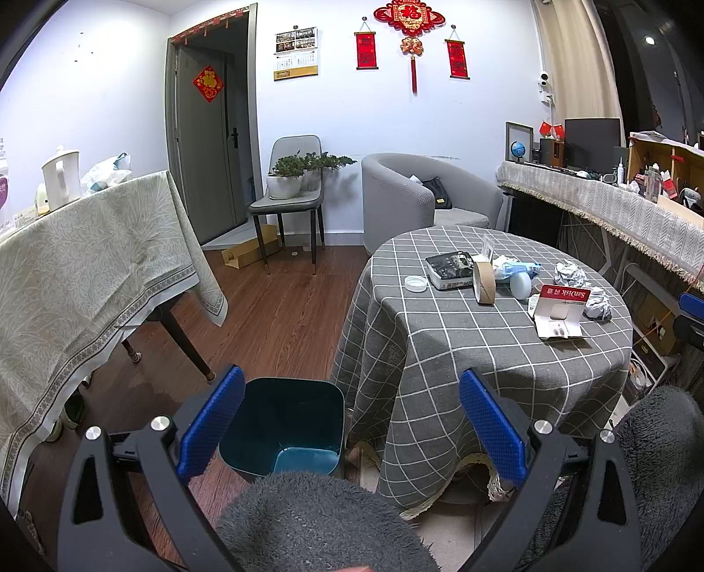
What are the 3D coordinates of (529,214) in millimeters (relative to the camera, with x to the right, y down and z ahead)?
(1200, -512, 1464)

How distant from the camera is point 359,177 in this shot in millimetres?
1749

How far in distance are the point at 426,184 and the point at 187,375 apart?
1631 millimetres

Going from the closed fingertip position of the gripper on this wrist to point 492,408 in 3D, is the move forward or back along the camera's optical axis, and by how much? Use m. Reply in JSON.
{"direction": "back", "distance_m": 0.050}

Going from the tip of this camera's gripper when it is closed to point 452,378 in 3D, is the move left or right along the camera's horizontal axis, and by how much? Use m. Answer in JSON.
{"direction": "right", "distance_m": 0.106}

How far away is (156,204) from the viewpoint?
454mm

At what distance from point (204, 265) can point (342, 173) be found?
54.95 inches

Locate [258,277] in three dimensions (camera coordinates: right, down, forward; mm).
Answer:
(-555, -86, 1587)

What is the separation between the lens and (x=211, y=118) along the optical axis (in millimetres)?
1970

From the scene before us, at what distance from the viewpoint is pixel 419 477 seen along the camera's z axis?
11.64 inches

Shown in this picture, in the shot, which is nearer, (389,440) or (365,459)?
(389,440)

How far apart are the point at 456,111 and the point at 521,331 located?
70.87 inches

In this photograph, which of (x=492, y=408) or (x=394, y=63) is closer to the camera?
(x=492, y=408)

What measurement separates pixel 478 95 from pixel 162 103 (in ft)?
8.09

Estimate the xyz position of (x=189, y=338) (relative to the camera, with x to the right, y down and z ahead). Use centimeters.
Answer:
(-73.7, 21.7, 107.7)

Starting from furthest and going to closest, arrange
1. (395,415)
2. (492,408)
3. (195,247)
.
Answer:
1. (195,247)
2. (395,415)
3. (492,408)

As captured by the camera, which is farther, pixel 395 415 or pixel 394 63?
pixel 394 63

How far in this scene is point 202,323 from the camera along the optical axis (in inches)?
46.78

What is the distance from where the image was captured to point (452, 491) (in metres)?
0.43

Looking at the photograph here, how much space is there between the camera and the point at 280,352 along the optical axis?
1008mm

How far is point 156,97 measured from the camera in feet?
4.36

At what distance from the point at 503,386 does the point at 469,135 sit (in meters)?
1.85

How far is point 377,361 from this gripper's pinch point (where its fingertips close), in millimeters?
272

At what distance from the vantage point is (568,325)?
25.4 centimetres

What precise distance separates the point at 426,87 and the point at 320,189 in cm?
103.0

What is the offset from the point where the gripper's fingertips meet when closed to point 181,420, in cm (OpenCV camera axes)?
(-5.4, 0.7, -6.3)

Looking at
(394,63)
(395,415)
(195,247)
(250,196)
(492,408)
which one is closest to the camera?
(492,408)
